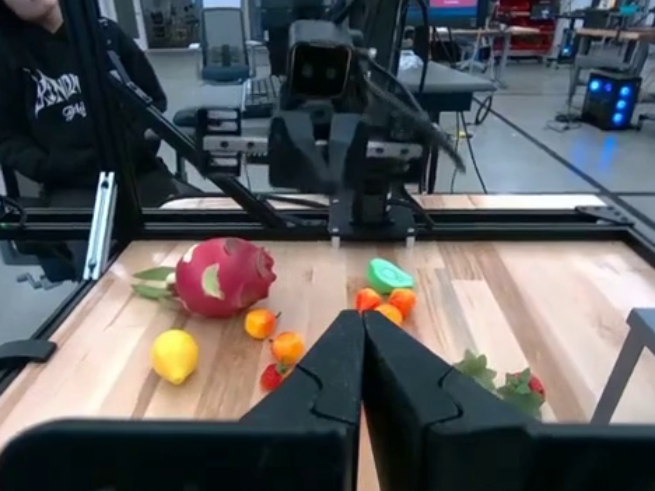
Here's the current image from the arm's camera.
Panning a tight window horizontally from the black hoodie toward the yellow lemon: is that a pan to the right or left?
Right
Suppose both were swapped for identical balls at the same spots. Which ball would appear tinier, the black hoodie or the yellow lemon?
The black hoodie
Split the photo with one vertical cut so the black hoodie and the yellow lemon land in different parts: is the yellow lemon in the right or left part?
Right
If the true camera distance of the black hoodie were mistakenly recorded as the distance of the yellow lemon, would the recorded value for the yellow lemon be too low or too high?
Too high
Sorting the yellow lemon and the black hoodie by pixel row counted from the top, smallest first, which ends up first in the list: the yellow lemon or the black hoodie?
The black hoodie
